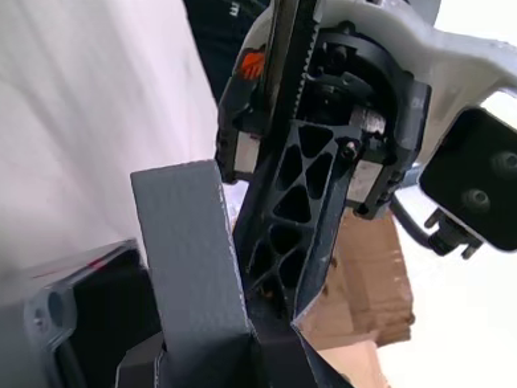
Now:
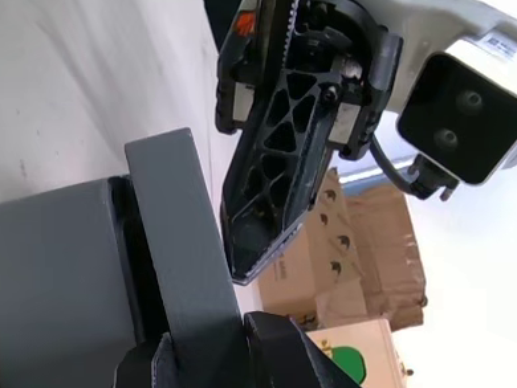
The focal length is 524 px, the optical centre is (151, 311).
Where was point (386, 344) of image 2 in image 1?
[373, 367]
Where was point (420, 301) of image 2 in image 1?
[408, 318]
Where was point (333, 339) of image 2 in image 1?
hidden
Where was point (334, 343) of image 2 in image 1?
hidden
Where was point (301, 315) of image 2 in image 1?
hidden
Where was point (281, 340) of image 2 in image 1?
on the gripper
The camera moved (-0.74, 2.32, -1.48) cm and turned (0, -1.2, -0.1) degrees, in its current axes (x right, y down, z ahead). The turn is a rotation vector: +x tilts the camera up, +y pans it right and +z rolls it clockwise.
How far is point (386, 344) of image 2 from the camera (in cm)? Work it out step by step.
In image 1: (373, 367)
Lens distortion: small
With the camera's turn undone = (373, 367) rotated by (0, 1.2, 0.1) degrees = (386, 368)
Shift in y = 368 − 344 = 24 px
Pixels from centre = 368 − 311 = 57 px
Depth = (focal length × move down − pixels from centre × move ahead) / shift = (524 × 2.32 − 57 × (-1.48)) / 24 = (1215.68 − (-84.36)) / 24 = 1300.04 / 24 = 54.2 cm
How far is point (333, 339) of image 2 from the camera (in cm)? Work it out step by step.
In image 1: hidden, so can't triangulate
Depth by eye ≈ 55.1 cm
